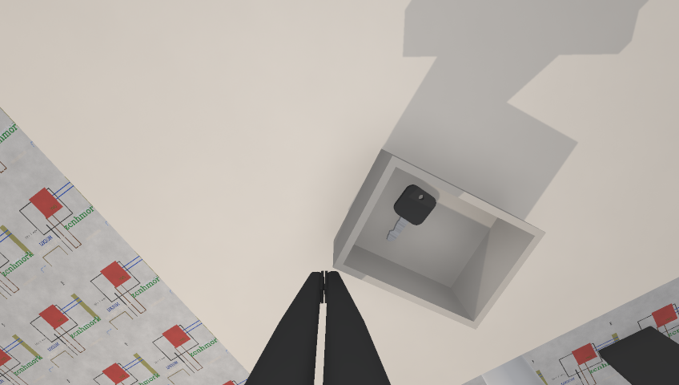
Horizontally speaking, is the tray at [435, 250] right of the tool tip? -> Yes
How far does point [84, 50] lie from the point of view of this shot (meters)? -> Around 0.18 m.
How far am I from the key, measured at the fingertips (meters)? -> Approximately 0.08 m.
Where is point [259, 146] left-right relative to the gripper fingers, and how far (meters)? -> It's 0.05 m left.
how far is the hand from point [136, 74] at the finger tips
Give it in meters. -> About 0.18 m from point [136, 74].
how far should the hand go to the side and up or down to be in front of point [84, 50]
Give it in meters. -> Move 0.15 m left and 0.15 m up to align with point [84, 50].
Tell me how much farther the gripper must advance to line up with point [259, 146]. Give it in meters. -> Point [259, 146]: 0.03 m.
